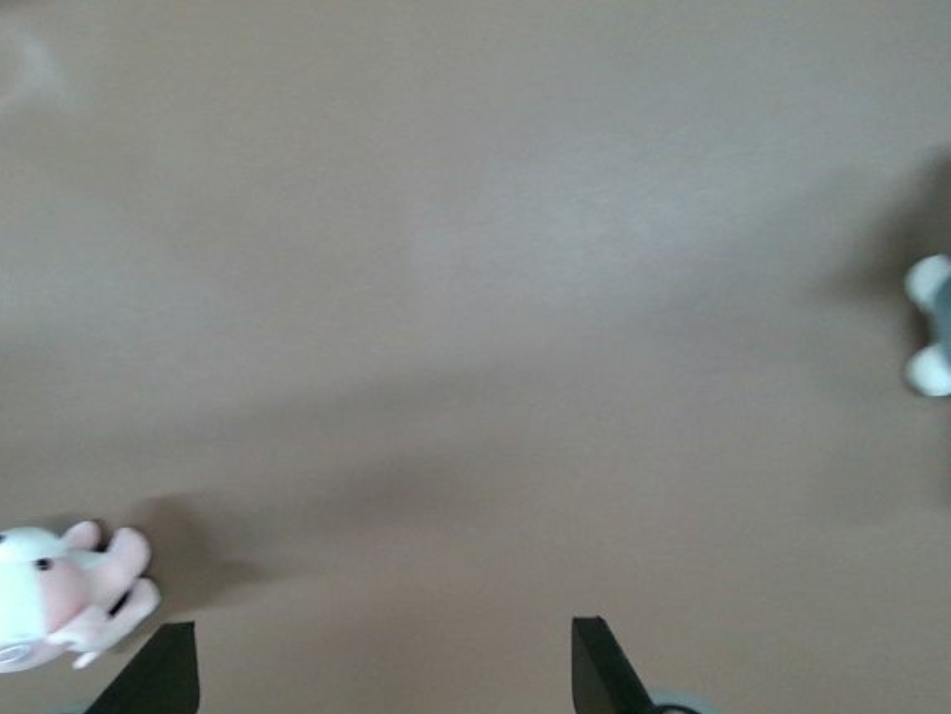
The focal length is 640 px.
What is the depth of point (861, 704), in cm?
57.0
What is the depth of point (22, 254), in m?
0.610
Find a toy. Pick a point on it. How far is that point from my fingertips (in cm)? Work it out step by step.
Where the fingertips would meet: pixel (385, 630), depth ≈ 16.4 cm
Toy: pixel (33, 594), depth ≈ 49.8 cm
Forward = object depth − fingertip depth = 49.8 − 16.4 = 33.4 cm
Right of the fingertips ≈ -30.0 cm
Down from the fingertips ≈ 9.5 cm
Straight-line distance = √(forward² + right² + down²) = √(33.4² + (-30.0)² + 9.5²) = 45.9 cm
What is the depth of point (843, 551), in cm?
55.1
